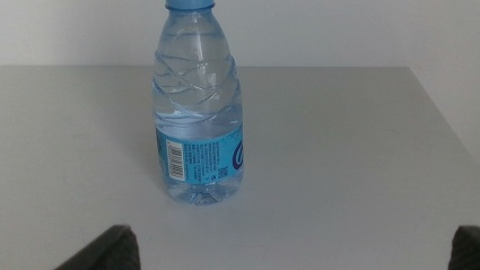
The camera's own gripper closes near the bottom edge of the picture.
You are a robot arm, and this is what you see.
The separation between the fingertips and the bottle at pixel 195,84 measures 24.8 centimetres.
